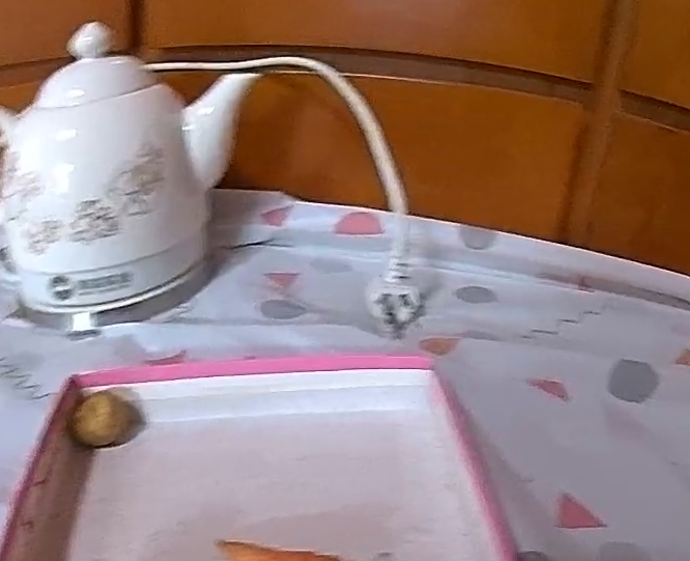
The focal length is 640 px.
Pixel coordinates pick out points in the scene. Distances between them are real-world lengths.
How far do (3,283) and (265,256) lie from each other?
220mm

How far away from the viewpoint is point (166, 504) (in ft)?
0.850

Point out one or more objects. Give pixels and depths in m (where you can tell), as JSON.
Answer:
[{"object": "white ceramic kettle", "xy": [108, 196], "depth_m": 0.380}, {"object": "pink-rimmed tray", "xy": [481, 468]}, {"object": "small brownish fruit", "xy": [105, 417], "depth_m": 0.285}]

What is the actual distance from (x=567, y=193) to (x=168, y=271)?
0.313 metres

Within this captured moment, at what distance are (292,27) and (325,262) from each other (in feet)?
0.647

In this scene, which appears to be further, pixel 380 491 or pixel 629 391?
pixel 629 391

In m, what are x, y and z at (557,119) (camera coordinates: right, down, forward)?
(0.160, -0.134, 0.474)

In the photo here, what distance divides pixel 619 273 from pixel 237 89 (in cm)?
31.8

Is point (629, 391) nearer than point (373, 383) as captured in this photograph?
No

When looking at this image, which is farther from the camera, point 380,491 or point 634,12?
point 634,12

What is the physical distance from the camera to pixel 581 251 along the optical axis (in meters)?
0.478

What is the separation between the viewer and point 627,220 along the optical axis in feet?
1.621

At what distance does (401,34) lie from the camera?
0.475 m

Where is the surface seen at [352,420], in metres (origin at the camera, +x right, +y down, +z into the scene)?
(0.004, 0.070, 0.312)

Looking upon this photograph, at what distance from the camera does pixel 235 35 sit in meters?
0.501

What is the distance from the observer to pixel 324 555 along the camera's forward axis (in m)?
0.216

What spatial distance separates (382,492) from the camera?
0.882 ft

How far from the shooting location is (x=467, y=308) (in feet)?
1.449
